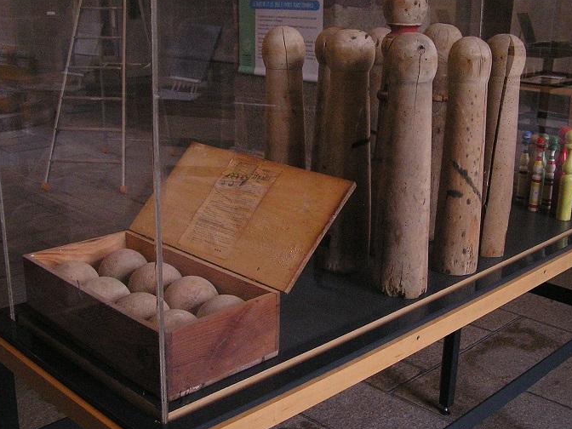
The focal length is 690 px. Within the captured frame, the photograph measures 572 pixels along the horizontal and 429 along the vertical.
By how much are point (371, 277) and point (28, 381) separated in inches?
21.9

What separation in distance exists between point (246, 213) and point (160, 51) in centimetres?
41

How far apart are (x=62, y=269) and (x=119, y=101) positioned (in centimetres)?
28

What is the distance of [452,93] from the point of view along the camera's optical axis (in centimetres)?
116

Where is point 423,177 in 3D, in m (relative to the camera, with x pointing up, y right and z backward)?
(0.06, 0.21, -1.07)

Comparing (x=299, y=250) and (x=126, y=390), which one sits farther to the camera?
(x=299, y=250)

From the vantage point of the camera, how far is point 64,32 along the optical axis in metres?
1.03

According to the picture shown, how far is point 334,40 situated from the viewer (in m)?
1.12

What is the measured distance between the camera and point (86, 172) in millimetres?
1050

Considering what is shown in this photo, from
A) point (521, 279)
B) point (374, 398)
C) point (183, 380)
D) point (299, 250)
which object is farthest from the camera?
point (374, 398)

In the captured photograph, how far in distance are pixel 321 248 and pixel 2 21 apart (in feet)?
2.05

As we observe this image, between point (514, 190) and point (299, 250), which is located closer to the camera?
point (299, 250)

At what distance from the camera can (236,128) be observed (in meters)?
1.10

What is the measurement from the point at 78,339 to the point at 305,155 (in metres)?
0.52

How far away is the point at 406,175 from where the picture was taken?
107cm

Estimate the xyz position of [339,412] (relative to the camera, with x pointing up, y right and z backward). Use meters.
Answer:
(-0.62, 0.17, -2.17)

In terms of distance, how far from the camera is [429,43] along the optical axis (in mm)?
1031

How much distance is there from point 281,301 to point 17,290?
0.42 meters

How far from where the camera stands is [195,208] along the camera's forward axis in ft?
3.62

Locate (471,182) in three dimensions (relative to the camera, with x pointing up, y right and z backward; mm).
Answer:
(54, 316, -1176)

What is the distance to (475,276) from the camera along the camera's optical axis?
1233mm

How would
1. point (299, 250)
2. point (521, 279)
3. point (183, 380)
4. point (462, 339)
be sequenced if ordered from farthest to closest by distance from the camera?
point (462, 339) > point (521, 279) > point (299, 250) > point (183, 380)
